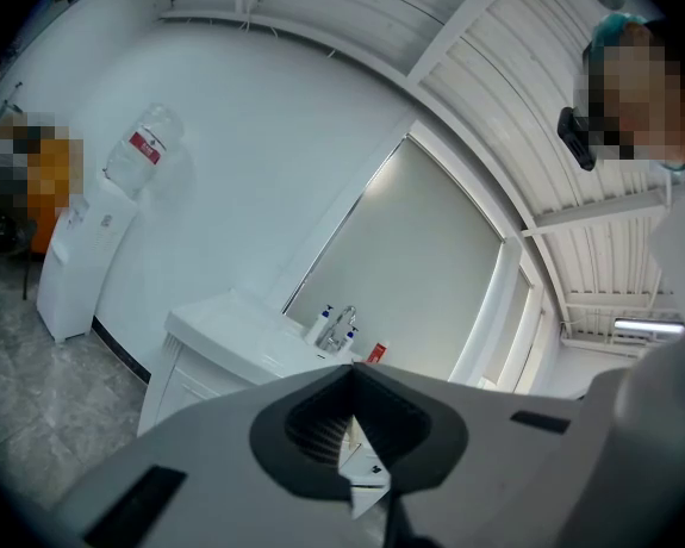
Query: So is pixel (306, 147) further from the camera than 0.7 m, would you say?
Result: yes
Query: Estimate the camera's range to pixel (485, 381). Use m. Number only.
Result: 1.683
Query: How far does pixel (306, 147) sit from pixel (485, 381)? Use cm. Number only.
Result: 299.9
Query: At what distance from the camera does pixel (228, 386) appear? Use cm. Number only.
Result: 35.7
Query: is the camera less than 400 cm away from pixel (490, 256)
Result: yes
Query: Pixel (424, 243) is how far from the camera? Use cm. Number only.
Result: 129.6
